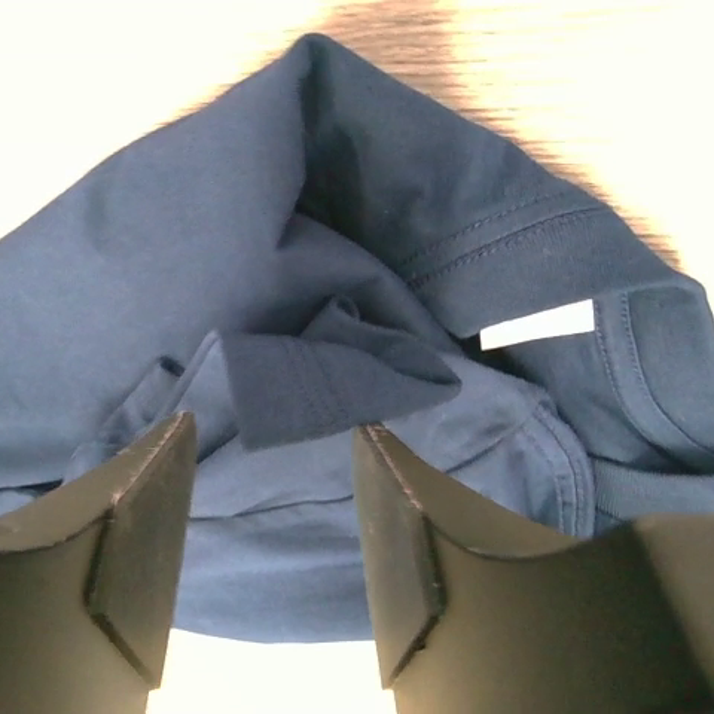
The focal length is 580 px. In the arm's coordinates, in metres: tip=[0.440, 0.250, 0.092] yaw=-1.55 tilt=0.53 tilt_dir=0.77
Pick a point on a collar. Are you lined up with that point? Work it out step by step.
Collar: at (637, 372)
Where the gripper would land: (270, 426)
Gap right in the image ≈ 0.093 m
Gap up in the image ≈ 0.000 m
Image right, in the arm's axes = (cos(yaw), sin(yaw)) = (cos(-1.55), sin(-1.55)) = (0.021, -1.000)
Image up, in the arm's axes = (-sin(yaw), cos(yaw)) = (1.000, 0.021)
Move = gap right · image right + gap up · image up = 0.093 · (0.021, -1.000) + 0.000 · (1.000, 0.021) = (0.002, -0.093) m
Goal = tip + move = (0.440, 0.250) + (0.002, -0.093) = (0.442, 0.157) m
Length of the move = √(0.002² + (-0.093)²) = 0.093 m
Lined up (within 0.02 m)? 0.093 ≥ 0.02, so no
